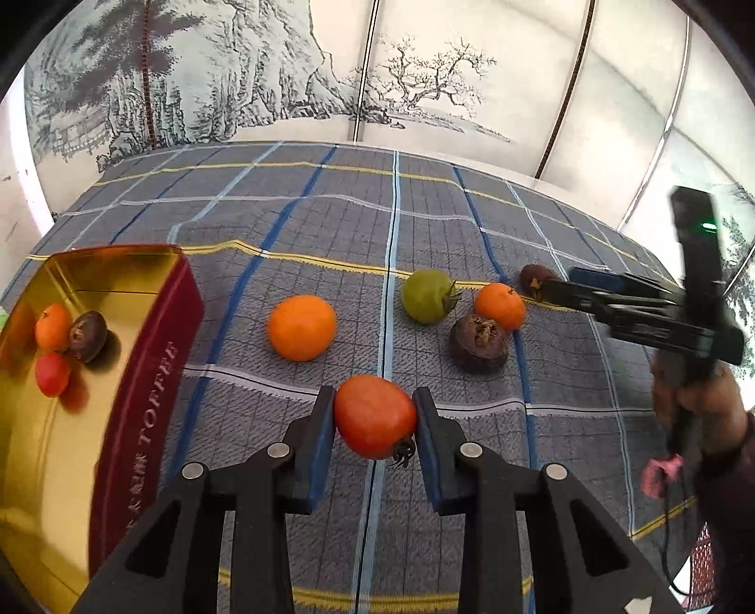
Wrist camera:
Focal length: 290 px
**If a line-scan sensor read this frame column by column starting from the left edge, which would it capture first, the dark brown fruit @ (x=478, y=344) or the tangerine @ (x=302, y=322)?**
the tangerine

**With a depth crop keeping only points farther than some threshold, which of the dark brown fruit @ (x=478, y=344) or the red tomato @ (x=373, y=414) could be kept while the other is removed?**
the dark brown fruit

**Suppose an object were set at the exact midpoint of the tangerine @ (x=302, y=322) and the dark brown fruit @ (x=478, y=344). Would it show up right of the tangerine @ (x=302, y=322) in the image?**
yes

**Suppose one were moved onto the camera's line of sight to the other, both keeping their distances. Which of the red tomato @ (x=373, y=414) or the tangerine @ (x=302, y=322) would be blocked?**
the tangerine

